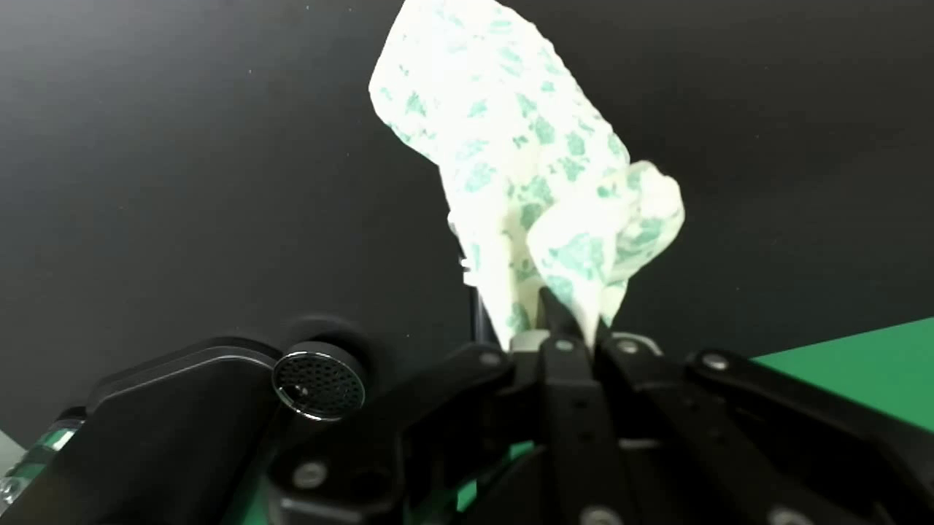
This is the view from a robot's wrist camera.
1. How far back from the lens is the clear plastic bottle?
~0.55m
